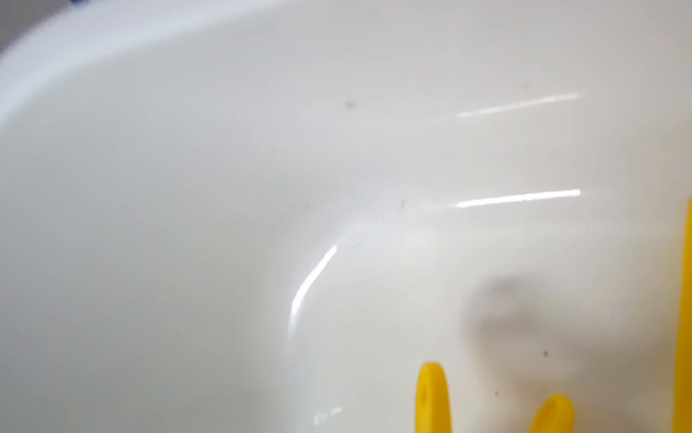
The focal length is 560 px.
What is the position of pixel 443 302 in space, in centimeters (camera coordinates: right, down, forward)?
(2.1, 1.6, 11.1)

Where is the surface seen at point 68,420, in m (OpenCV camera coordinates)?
(-0.041, 0.030, 0.097)

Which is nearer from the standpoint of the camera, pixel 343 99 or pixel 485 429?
pixel 343 99

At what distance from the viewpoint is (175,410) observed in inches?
4.36

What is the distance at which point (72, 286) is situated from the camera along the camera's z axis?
0.307 feet

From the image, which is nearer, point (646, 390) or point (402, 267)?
point (646, 390)

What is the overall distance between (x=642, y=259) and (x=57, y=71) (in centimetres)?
8.7

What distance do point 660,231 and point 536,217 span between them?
0.023 meters

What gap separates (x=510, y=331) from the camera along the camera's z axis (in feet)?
0.342

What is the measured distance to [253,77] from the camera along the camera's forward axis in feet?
0.242

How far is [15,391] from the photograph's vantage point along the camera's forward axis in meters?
0.092

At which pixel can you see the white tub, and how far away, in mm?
(209,141), 87 mm

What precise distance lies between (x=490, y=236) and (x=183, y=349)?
60 millimetres

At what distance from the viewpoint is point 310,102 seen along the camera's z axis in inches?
3.16

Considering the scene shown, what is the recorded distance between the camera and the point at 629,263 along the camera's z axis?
0.092 metres

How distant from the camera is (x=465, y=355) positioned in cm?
10.9

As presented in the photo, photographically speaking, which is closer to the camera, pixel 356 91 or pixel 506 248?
pixel 356 91

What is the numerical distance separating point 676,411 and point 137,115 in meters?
0.088
